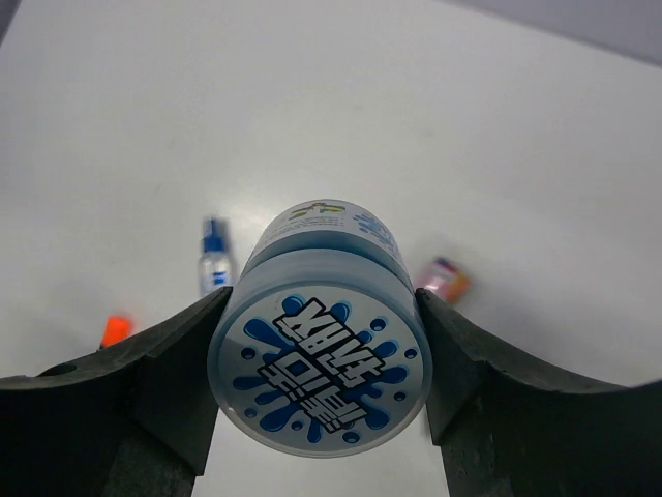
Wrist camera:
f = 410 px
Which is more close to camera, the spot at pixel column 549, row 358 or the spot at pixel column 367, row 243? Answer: the spot at pixel column 367, row 243
